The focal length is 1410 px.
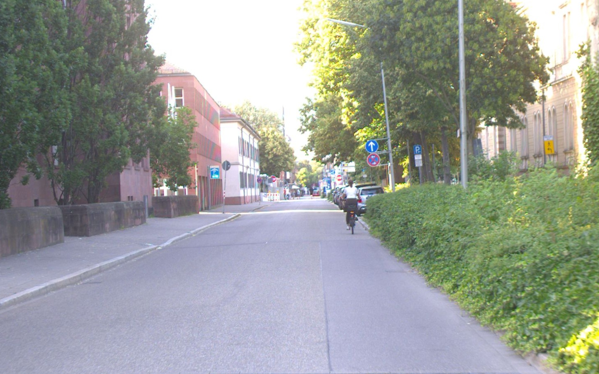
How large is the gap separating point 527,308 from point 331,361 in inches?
79.5

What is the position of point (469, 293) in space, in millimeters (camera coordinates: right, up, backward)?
(2220, -1382, -18343)

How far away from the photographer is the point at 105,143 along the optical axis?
49.7 meters

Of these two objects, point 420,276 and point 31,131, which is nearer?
point 420,276

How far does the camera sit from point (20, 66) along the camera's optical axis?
30.8 meters

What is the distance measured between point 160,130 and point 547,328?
44453 mm

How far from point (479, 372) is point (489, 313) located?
3.37 metres

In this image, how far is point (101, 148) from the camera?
48276 millimetres

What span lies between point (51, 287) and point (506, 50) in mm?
22606

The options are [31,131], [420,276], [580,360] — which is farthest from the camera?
[31,131]

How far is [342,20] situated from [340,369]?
67952 mm

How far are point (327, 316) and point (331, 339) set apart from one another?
2.81 m

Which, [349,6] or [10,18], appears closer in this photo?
[10,18]

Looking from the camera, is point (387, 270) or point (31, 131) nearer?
point (387, 270)

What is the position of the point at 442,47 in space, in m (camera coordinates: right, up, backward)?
(4.56, 4.43, -44.96)

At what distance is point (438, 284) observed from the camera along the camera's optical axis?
22643 mm

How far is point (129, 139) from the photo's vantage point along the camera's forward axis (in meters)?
48.3

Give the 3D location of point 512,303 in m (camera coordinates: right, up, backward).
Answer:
(2.18, -1.19, -14.41)

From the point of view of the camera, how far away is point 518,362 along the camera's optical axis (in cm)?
1293

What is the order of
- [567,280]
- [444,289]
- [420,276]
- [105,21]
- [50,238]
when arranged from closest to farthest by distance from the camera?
1. [567,280]
2. [444,289]
3. [420,276]
4. [50,238]
5. [105,21]

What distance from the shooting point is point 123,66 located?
172 feet

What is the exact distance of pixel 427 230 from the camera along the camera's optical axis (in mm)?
28193

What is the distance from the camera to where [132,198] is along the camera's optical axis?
196 feet
